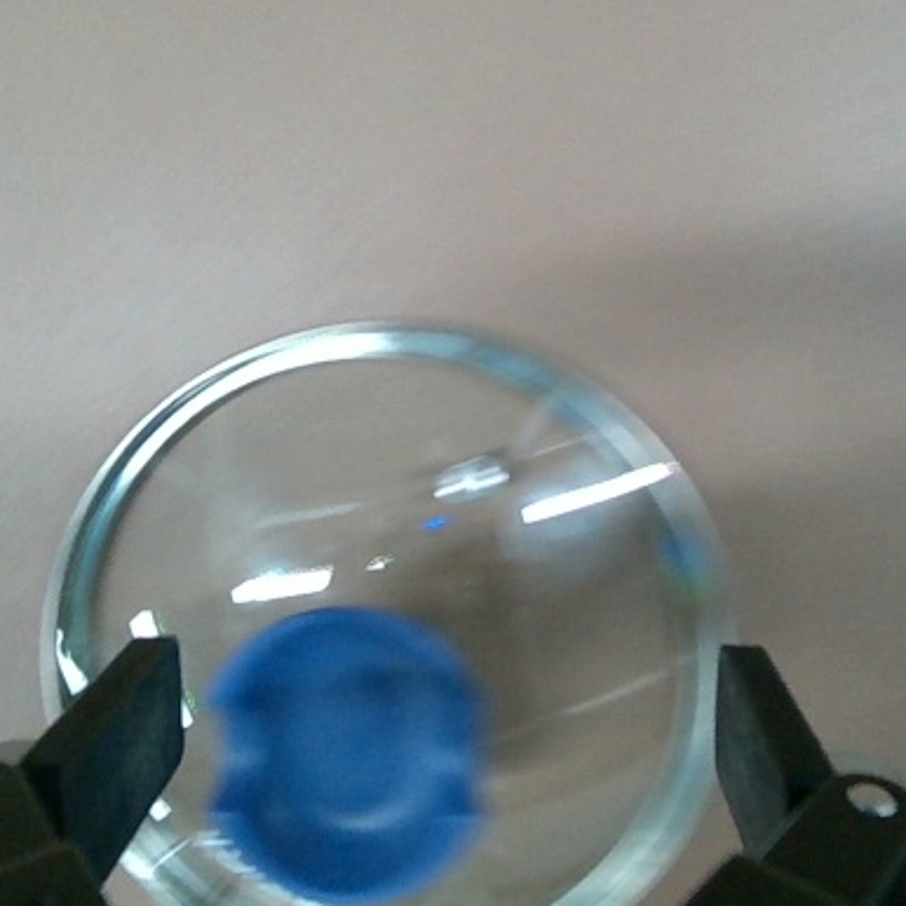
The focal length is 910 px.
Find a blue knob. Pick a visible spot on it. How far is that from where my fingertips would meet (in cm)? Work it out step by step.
Where the fingertips would meet: pixel (450, 696), depth: about 16.4 cm
Blue knob: pixel (346, 745), depth: about 17.8 cm
Forward = object depth - fingertip depth = 17.8 - 16.4 = 1.4 cm
Right of the fingertips: about -2.1 cm
Down from the fingertips: about 1.5 cm
Total distance = sqrt(forward^2 + right^2 + down^2) = sqrt(1.4^2 + (-2.1)^2 + 1.5^2) = 2.9 cm
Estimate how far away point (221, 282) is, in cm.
22.9
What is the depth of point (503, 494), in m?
0.23
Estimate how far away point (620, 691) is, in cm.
23.2
